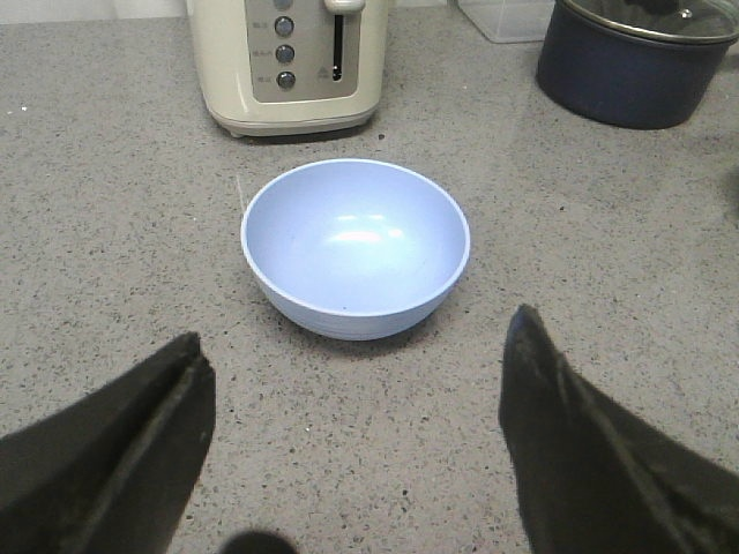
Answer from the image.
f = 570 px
- For this image, determine the depth of point (114, 50).
(a) 107.0 inches
(b) 49.3 inches
(c) 22.7 inches
(d) 10.5 inches
- c
- Tell me: point (358, 218) or point (29, 395), which is nearer the camera?
(a) point (29, 395)
(b) point (358, 218)
- a
- Estimate how far from the lens point (187, 119) is.
(a) 6.6 inches
(b) 19.7 inches
(c) 11.4 inches
- b
- Of the two, point (256, 251) and point (547, 100), which one is farther back?
(a) point (256, 251)
(b) point (547, 100)
- b
- how far is point (358, 218) from point (365, 516) in real life
(a) 7.5 inches
(b) 12.3 inches
(c) 20.3 inches
- a
